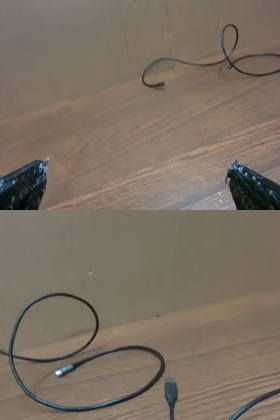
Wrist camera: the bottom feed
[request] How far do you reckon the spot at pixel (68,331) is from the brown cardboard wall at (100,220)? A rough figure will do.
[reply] 208 millimetres
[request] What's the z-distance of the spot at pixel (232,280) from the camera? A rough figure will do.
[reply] 648 millimetres
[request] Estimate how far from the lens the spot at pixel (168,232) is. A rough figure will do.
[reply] 598 millimetres
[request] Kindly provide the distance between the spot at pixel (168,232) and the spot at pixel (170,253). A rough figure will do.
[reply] 36 millimetres
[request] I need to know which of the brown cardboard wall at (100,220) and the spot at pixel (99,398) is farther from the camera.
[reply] The brown cardboard wall at (100,220)
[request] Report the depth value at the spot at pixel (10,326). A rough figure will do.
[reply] 610 millimetres
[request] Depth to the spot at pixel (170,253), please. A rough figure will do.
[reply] 611 millimetres
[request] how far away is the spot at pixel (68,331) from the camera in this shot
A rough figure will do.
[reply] 630 millimetres
